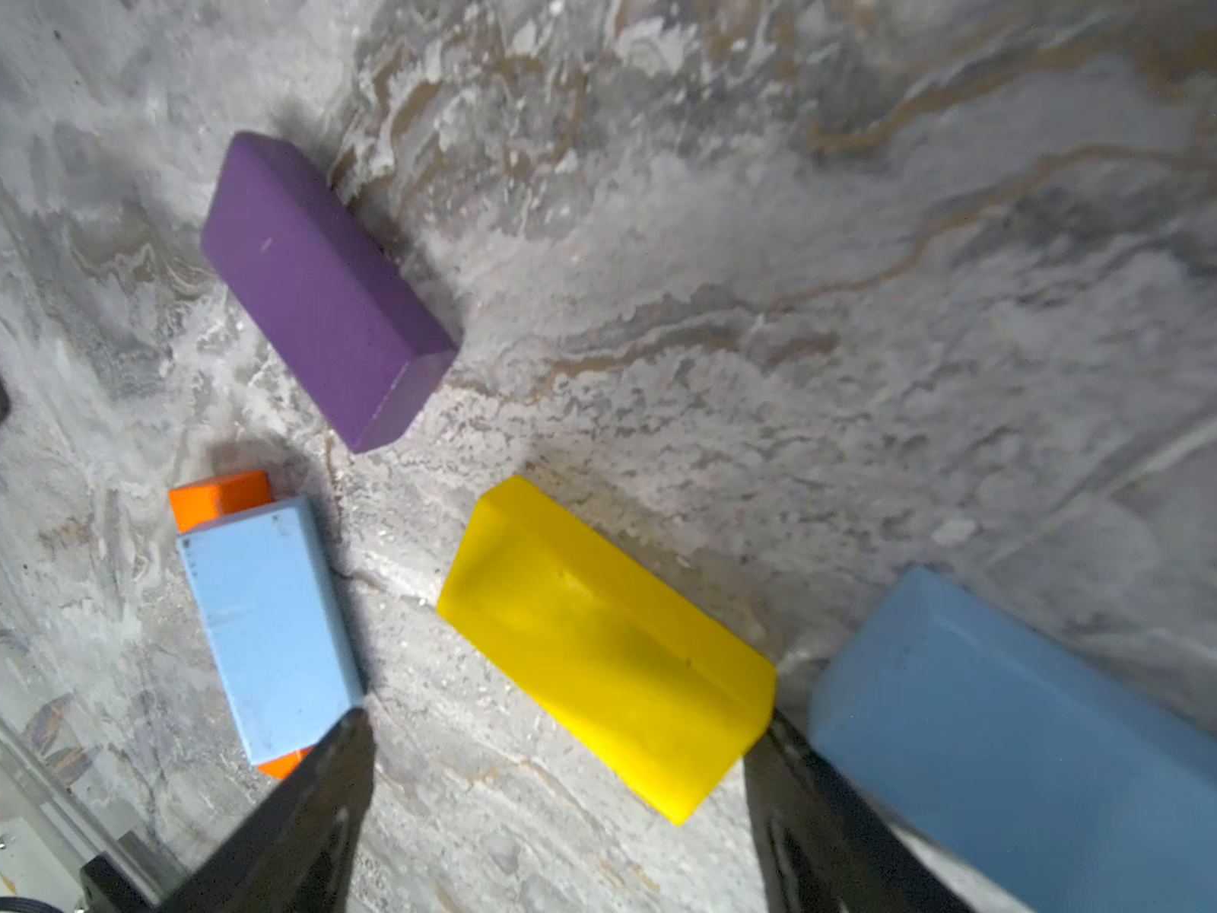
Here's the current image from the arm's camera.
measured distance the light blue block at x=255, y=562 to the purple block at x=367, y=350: 2.7in
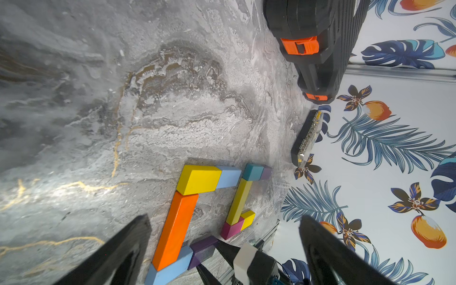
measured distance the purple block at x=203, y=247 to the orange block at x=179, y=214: 4.4in
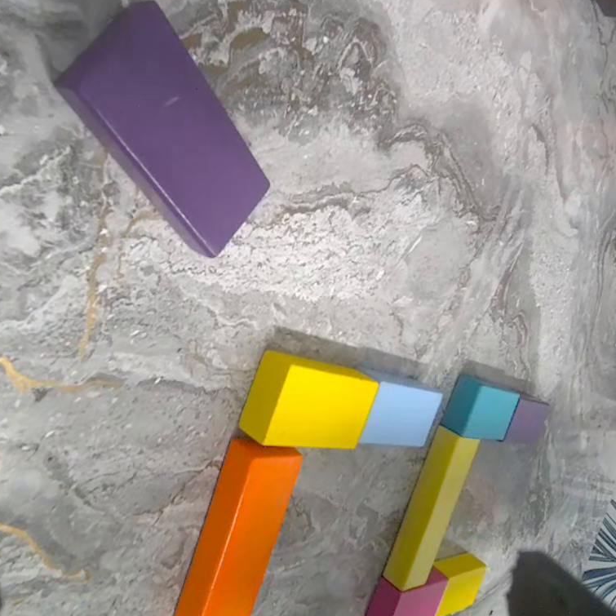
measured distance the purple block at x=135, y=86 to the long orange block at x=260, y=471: 5.2in
